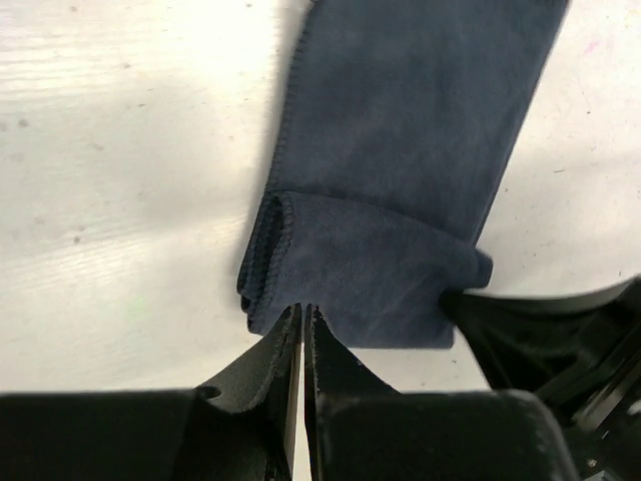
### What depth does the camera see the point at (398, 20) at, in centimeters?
Roughly 20.8 cm from the viewpoint.

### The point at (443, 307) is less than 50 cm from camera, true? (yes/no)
yes

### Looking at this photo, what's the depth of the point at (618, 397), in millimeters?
158 mm or so.

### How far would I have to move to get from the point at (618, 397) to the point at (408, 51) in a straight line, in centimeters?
Straight line: 19.5 cm.

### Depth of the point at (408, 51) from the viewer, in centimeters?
I'd say 21.7 cm.

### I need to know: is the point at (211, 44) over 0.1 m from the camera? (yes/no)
yes

